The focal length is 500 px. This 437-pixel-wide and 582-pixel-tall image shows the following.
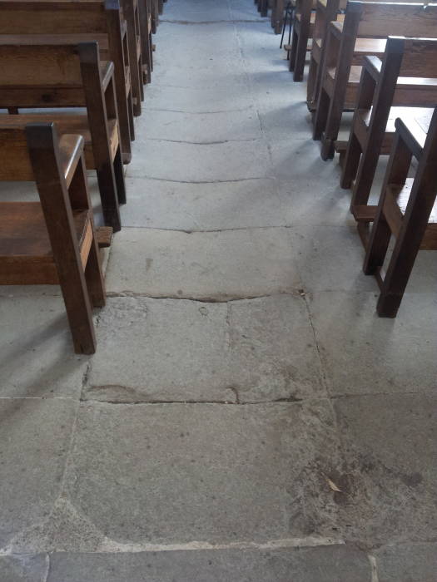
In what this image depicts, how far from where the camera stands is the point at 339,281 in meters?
2.37

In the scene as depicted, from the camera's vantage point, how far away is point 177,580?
132 centimetres

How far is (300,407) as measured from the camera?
1.77 m

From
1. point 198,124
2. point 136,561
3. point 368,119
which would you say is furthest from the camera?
point 198,124

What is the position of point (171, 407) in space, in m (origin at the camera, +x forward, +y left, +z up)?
(1.75, 0.16, -0.41)

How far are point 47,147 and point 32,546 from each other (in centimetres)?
110

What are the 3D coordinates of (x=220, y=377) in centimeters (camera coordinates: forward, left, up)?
(188, -1, -32)

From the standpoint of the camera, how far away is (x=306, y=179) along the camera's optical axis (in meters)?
3.22

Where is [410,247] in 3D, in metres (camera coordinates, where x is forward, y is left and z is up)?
(1.97, -0.76, 0.17)

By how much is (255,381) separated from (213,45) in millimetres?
5092

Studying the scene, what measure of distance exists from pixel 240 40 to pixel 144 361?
5336mm

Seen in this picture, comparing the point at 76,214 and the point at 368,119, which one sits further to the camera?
the point at 368,119

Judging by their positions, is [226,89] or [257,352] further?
[226,89]

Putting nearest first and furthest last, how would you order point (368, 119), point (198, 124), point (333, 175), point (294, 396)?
point (294, 396)
point (368, 119)
point (333, 175)
point (198, 124)

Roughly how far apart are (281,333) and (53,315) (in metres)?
0.97

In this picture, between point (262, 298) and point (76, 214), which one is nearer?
point (76, 214)

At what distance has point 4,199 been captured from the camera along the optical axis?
2906mm

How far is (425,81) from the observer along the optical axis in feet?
8.83

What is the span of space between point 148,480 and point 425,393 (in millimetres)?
1037

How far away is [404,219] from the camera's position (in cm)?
195

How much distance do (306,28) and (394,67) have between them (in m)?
2.71

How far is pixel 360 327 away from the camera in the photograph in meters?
2.11

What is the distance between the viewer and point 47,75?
2049mm
